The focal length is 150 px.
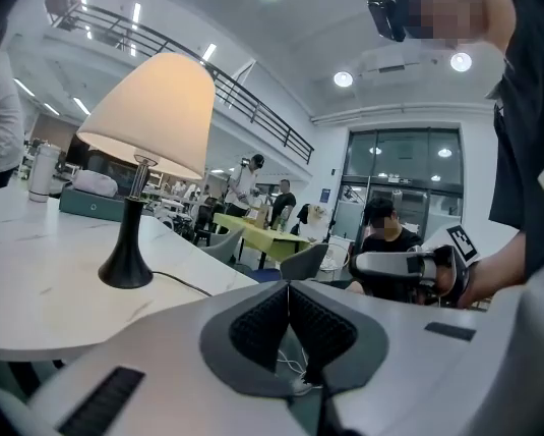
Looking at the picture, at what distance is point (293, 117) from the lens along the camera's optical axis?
13.853 ft

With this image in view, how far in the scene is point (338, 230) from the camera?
169.78 inches

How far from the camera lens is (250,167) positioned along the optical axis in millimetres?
2185

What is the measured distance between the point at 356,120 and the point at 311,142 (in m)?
1.681

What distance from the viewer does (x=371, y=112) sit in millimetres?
3390

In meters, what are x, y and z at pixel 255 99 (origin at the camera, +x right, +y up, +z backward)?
(-0.460, 2.926, -3.216)

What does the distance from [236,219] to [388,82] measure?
16.373 feet

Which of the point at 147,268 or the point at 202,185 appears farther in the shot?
the point at 202,185

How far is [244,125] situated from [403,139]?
4415 millimetres

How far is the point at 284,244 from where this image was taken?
58.01 inches

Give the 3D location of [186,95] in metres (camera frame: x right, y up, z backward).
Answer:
(-0.120, 0.162, -0.160)

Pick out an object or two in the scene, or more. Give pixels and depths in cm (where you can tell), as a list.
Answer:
- white bench (22, 288)
- cream shade (165, 100): 13.8 cm
- lamp (149, 120)
- dark cord (181, 281)
- slim dark stem (134, 207)

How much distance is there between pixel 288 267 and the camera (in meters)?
0.877

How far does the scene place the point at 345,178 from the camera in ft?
14.159

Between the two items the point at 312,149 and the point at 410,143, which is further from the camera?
the point at 312,149

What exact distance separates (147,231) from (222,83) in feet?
12.551

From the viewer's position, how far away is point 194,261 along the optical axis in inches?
14.99

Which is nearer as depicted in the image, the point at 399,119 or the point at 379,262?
the point at 379,262
